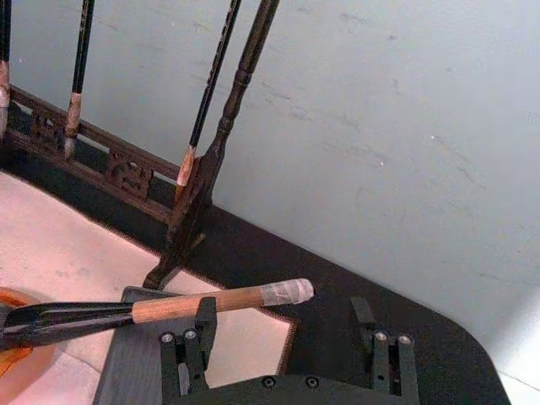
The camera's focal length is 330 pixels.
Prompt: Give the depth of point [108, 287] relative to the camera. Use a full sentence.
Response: The depth of point [108, 287] is 29.5 cm.

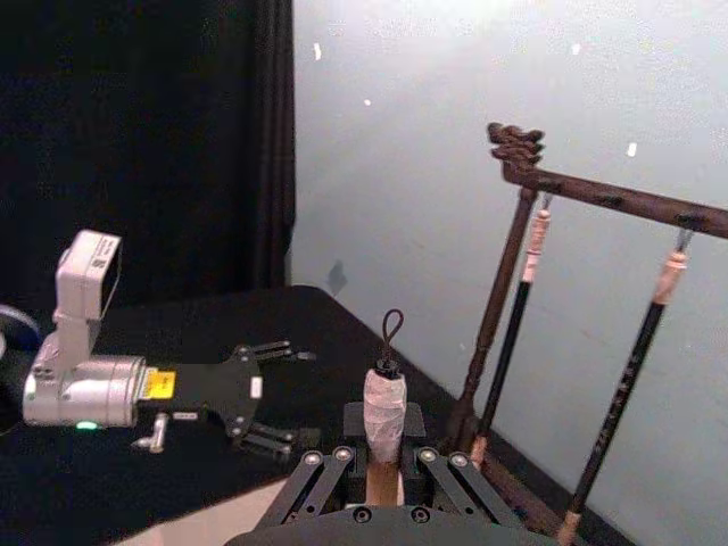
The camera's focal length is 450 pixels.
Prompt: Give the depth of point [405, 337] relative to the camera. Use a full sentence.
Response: The depth of point [405, 337] is 70.9 cm.

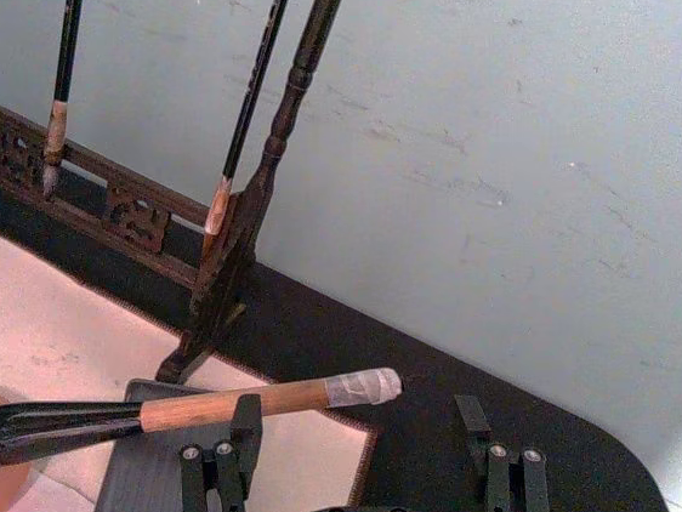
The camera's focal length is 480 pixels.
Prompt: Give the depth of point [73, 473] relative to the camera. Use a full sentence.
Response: The depth of point [73, 473] is 23.5 cm.

